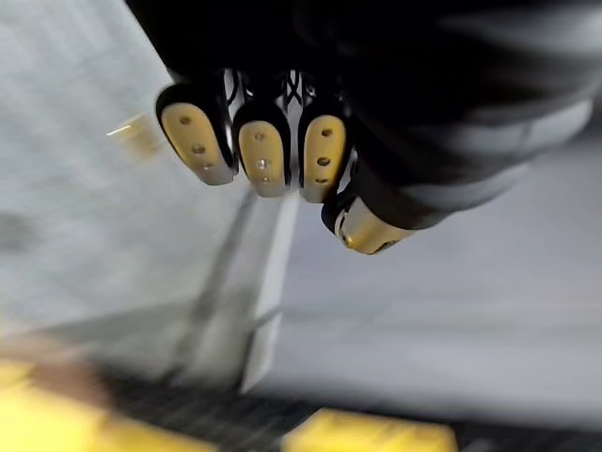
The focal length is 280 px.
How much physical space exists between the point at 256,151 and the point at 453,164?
0.229 ft

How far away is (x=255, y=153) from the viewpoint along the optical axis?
101 millimetres

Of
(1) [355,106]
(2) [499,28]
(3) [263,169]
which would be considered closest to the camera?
(2) [499,28]

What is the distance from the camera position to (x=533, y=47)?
32 millimetres

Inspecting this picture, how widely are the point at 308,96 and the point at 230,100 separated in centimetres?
2.7

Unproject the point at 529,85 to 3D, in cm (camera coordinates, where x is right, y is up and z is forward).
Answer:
(2.7, 1.9, 3.5)

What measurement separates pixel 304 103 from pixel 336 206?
0.041 meters

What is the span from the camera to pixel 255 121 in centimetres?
9.1

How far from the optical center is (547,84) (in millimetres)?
35

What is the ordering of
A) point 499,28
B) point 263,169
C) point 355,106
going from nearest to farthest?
point 499,28
point 355,106
point 263,169

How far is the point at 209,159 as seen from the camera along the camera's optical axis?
0.336 feet

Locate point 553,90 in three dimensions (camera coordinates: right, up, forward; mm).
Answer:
(30, 18, 36)

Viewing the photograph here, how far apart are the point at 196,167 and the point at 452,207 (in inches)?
3.46

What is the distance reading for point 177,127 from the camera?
3.24 inches

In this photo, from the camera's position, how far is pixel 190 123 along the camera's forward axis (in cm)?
8.3

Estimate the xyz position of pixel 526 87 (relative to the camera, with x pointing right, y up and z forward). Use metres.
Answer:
(0.027, 0.019, 0.036)

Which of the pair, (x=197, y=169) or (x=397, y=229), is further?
(x=197, y=169)

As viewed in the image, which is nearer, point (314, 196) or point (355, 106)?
point (355, 106)

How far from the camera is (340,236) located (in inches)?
4.70

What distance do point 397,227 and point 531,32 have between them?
0.162ft

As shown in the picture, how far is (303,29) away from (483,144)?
0.117 feet

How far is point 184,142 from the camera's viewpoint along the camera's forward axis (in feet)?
0.293

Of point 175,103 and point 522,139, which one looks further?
point 175,103
